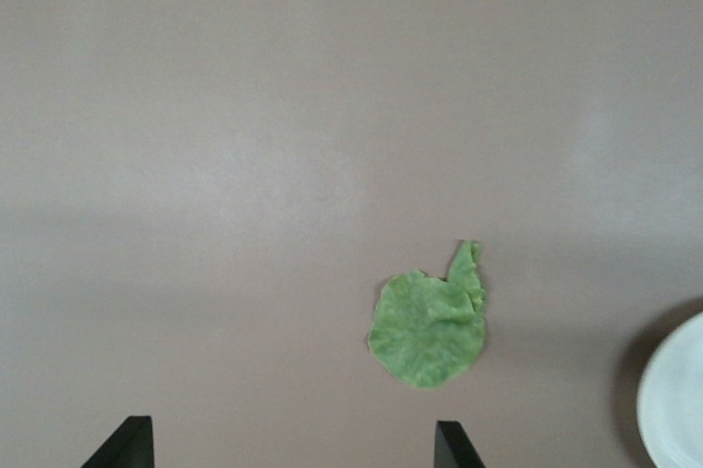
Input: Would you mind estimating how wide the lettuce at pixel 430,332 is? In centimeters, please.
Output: Close to 12cm.
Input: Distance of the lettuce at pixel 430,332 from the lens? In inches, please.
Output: It's 18in away.
